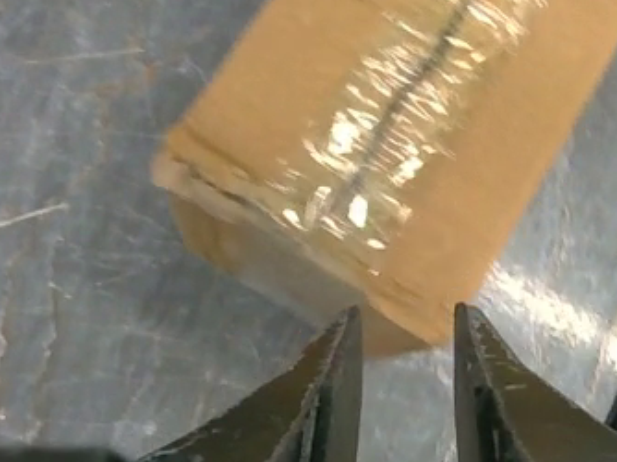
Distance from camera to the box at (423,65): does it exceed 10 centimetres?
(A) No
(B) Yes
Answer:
B
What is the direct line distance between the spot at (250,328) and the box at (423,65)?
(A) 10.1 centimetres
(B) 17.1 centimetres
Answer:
B
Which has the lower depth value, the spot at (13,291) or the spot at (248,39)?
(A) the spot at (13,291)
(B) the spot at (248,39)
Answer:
B
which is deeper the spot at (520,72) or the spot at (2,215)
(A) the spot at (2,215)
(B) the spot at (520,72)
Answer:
A
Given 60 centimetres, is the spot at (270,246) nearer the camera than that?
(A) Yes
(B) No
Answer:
A
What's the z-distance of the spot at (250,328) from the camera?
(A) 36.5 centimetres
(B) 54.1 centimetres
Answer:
A
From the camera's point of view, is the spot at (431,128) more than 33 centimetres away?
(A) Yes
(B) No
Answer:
B
